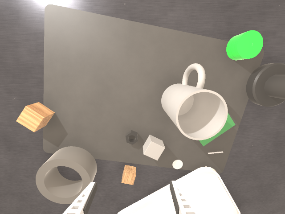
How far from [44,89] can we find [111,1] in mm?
216

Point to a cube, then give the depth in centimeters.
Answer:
(153, 147), 28.9 centimeters

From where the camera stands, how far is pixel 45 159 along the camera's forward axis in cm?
32.2

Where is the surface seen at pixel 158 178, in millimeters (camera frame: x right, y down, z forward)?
(41, 178, 348)

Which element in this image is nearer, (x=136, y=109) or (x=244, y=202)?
(x=136, y=109)

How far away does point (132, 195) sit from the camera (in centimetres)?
35.7

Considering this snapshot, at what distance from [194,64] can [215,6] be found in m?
0.144

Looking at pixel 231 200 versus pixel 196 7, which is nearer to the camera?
pixel 196 7

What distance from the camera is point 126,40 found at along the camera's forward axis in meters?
0.270

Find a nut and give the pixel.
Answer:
[130, 140]

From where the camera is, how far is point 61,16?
256 mm

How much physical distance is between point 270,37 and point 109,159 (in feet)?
1.414

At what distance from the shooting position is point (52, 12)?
0.832 feet

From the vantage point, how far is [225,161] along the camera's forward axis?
1.131 feet

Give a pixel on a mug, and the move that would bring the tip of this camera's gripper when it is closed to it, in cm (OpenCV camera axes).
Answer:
(196, 108), offset (11.9, -7.9, 13.2)

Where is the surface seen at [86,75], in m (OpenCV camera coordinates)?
(-0.114, -0.064, 0.282)

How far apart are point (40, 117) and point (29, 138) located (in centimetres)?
9.1

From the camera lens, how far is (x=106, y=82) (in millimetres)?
287

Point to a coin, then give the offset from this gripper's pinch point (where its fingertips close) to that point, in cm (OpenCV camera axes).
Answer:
(177,164), offset (9.4, 5.7, 19.1)

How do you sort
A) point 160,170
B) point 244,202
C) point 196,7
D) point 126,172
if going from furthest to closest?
point 244,202
point 160,170
point 126,172
point 196,7

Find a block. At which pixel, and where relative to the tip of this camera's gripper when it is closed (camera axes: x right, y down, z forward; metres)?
(128, 175), offset (-0.021, 0.069, 0.163)

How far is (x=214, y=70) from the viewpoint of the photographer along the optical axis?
29.2 cm
